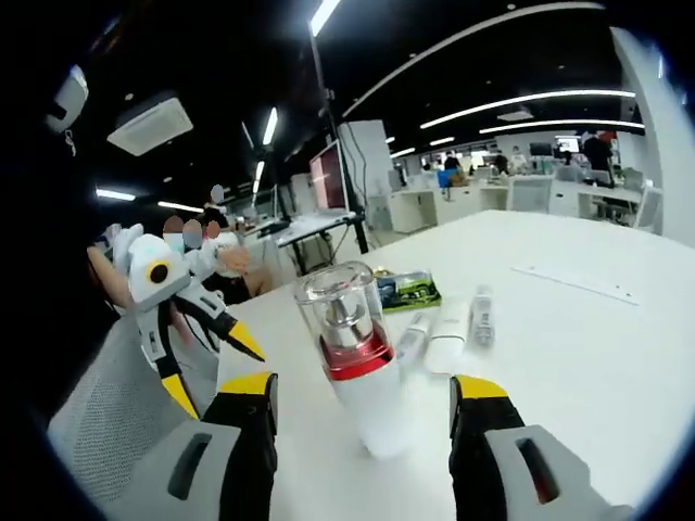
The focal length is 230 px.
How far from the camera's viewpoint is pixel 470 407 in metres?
0.067

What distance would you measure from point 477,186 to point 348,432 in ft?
8.982

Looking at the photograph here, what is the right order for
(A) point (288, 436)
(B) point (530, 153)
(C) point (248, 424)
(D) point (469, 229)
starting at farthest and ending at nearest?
(B) point (530, 153), (D) point (469, 229), (A) point (288, 436), (C) point (248, 424)

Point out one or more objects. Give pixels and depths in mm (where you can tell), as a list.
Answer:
- white table [586,358]
- pump bottle [355,369]: 105 mm
- green packet [406,291]: 429 mm

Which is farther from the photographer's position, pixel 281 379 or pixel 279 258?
pixel 279 258

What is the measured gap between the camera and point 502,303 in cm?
31.5

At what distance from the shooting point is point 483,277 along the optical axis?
0.408m

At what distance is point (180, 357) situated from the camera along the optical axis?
277 mm

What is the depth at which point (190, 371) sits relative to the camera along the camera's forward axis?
0.906 ft

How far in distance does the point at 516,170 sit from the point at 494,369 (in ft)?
18.729

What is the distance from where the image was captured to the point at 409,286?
1.466 feet

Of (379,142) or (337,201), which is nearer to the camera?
(337,201)

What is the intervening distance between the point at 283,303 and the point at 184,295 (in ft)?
1.071

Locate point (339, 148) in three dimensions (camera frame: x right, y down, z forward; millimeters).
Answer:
(-67, -379, 638)

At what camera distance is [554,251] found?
41.7 cm

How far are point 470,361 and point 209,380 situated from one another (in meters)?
0.396

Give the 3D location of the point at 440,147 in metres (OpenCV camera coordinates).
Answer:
(1.933, -2.998, 4.760)

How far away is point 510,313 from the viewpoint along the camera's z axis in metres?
0.286
